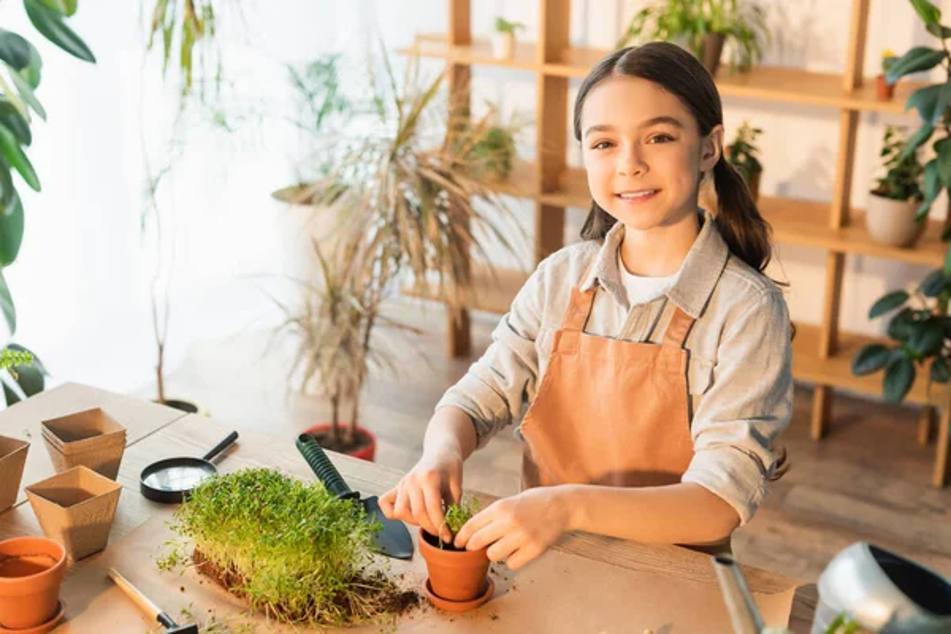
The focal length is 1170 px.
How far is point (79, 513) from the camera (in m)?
1.536
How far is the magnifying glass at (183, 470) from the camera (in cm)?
174.1
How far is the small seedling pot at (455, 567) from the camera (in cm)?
144.2
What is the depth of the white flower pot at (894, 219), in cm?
329.3
